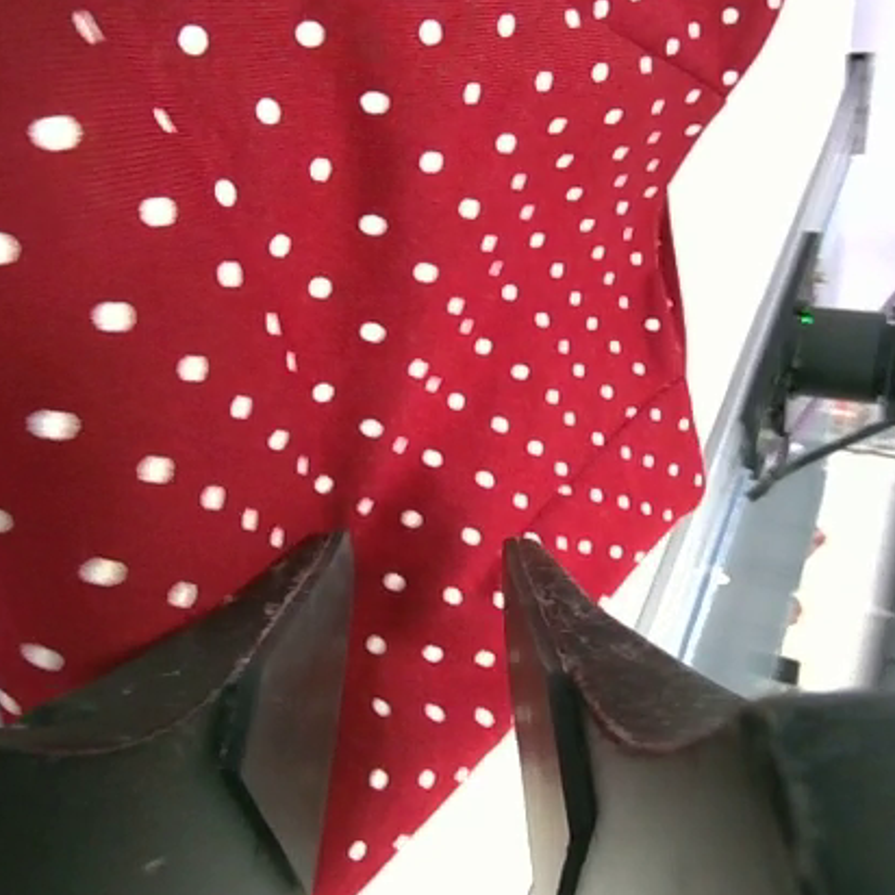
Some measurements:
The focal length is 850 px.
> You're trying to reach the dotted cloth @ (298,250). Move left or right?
left
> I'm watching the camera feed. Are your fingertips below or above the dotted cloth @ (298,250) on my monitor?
below
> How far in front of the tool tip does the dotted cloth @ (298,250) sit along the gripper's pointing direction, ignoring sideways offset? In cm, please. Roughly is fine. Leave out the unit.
3
